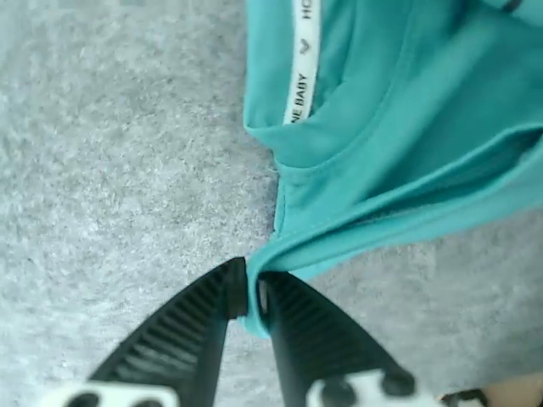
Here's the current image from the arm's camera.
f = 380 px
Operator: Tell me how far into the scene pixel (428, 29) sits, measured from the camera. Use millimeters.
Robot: 149
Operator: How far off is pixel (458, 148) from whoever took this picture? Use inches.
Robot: 6.0
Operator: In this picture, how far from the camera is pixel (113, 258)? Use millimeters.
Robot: 191
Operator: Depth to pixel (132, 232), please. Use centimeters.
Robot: 18.6
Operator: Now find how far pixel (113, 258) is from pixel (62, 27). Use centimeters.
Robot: 10.5
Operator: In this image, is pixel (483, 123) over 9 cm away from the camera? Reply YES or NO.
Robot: YES
